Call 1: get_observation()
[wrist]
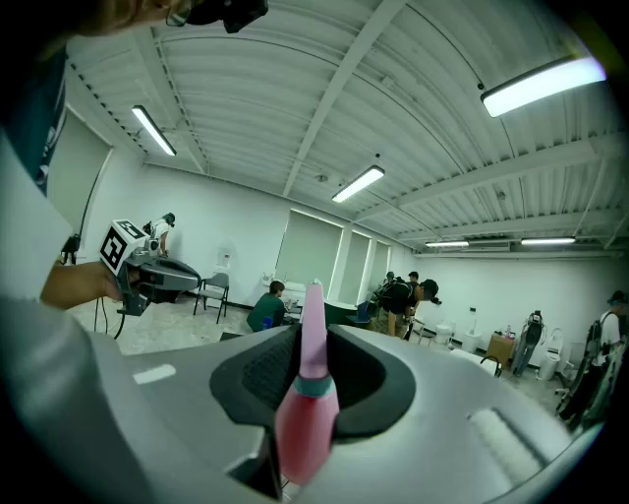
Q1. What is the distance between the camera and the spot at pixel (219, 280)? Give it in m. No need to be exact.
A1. Estimated at 2.5 metres.

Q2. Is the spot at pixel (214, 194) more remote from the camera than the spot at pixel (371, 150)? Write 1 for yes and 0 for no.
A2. 1

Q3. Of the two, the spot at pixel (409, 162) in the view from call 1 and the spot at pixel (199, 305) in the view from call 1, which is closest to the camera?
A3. The closer one is the spot at pixel (409, 162) in the view from call 1.

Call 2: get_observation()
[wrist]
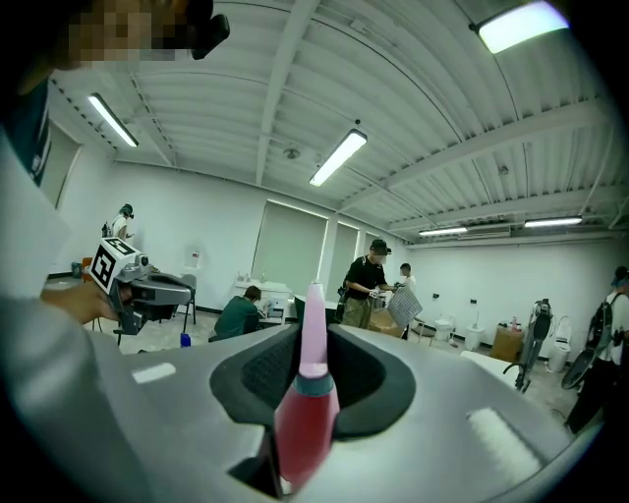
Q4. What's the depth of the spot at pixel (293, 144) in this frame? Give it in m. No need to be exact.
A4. 1.6 metres from the camera.

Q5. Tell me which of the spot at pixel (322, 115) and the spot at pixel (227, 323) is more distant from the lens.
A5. That would be the spot at pixel (227, 323).

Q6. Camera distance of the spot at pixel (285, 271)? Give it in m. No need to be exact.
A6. It's roughly 3.4 metres from the lens.

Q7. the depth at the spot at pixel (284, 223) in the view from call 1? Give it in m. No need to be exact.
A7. Maybe 3.6 metres.

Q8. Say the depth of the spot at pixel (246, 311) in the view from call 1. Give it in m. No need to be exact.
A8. Maybe 3.1 metres.

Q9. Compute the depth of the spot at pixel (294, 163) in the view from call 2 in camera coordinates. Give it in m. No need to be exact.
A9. 2.3 metres.

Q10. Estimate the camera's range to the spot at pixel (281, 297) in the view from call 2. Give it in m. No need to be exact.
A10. Around 2.7 metres.

